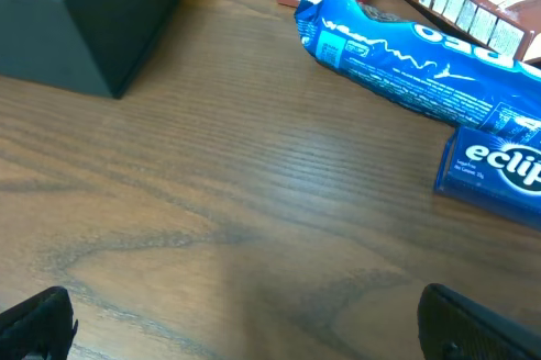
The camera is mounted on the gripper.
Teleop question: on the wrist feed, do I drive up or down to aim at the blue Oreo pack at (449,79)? up
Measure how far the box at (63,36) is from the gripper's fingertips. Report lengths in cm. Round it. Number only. 19
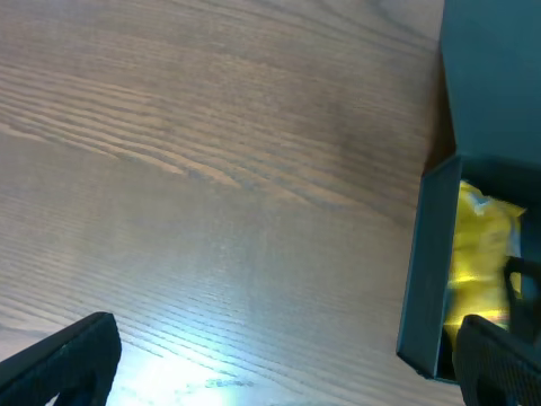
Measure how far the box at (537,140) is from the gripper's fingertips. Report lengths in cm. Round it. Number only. 33
